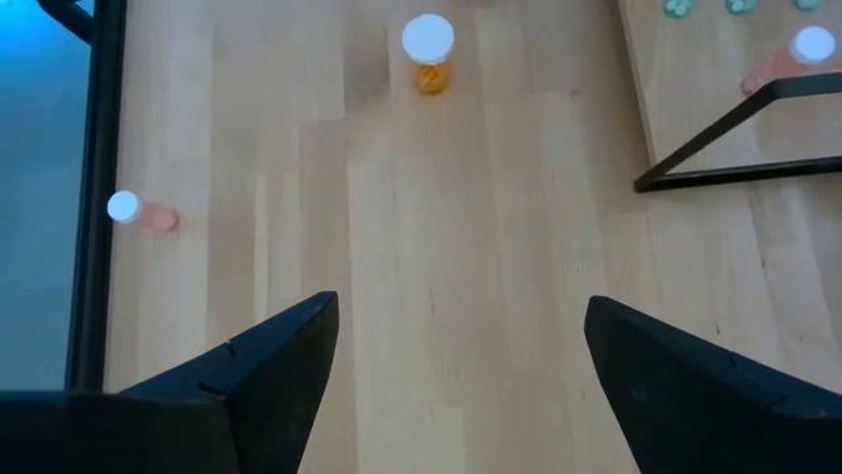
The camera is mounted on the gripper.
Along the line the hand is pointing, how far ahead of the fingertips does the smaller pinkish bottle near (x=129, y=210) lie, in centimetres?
Approx. 25.2 centimetres

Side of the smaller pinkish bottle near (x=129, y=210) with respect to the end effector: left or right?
Left

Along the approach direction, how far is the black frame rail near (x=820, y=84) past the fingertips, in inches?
Approx. 5.7 inches

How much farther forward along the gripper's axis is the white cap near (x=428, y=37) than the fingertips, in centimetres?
Approx. 30.9 centimetres

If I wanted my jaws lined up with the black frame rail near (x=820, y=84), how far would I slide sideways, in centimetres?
20.1 centimetres right

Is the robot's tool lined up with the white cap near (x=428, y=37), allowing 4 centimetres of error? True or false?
False

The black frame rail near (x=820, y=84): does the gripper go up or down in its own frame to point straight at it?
Up

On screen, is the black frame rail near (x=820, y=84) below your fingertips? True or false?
False

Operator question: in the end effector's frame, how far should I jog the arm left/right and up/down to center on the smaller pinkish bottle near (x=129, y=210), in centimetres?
26.4 centimetres left, 4.3 centimetres down

